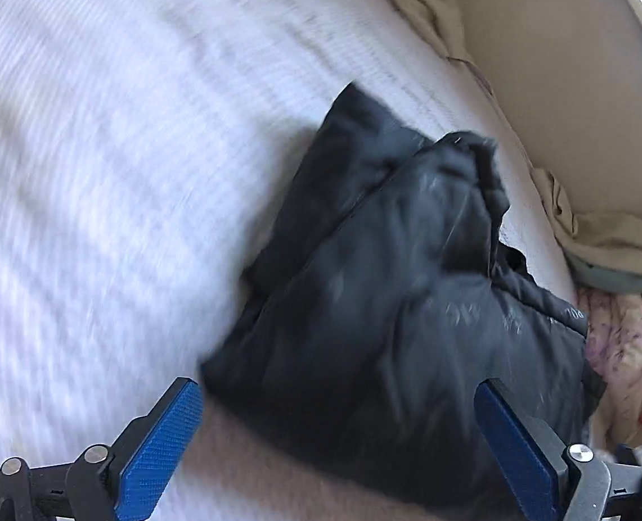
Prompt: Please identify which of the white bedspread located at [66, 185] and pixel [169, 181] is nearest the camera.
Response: The white bedspread located at [66, 185]

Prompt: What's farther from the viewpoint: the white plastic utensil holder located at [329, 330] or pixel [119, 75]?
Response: White plastic utensil holder not visible

